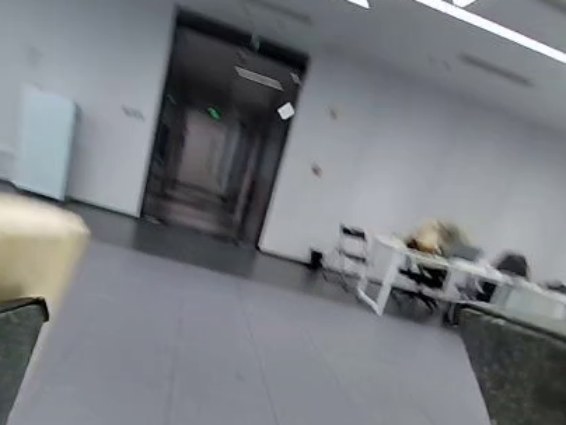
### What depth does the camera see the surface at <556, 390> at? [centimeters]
7.1 cm.

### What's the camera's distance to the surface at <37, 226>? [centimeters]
10.4 cm.

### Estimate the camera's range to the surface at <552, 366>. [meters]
0.072 m.

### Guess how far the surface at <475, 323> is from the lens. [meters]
0.091 m.

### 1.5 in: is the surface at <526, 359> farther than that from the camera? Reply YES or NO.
YES.

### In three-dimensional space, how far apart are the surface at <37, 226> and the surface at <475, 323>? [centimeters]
10.6 cm.

